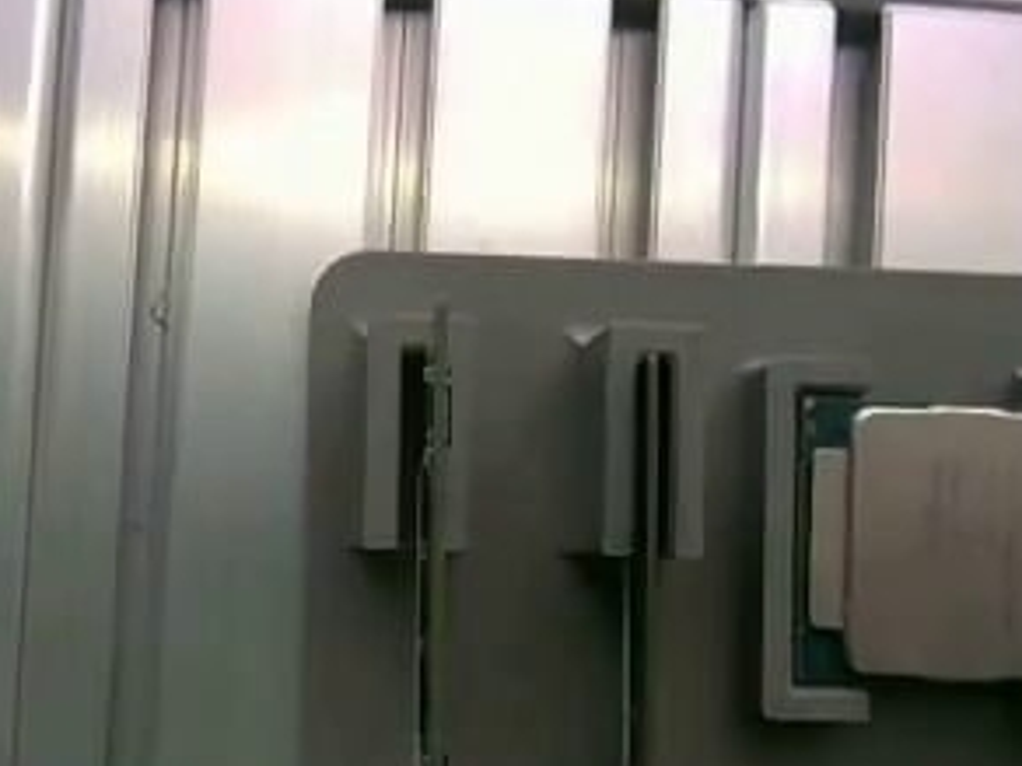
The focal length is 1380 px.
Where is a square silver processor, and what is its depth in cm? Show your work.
Location: (964, 547)
Edge pixels: (952, 410), (952, 680)
Size in pixels = 680 - 410 = 270 px
Physical size ≈ 4.3 cm
Distance = focal length × physical size / size in pixels = 1380 × 4.3 / 270 = 22.0 cm
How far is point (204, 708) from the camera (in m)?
0.23
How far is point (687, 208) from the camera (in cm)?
24.0
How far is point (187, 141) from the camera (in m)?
0.24
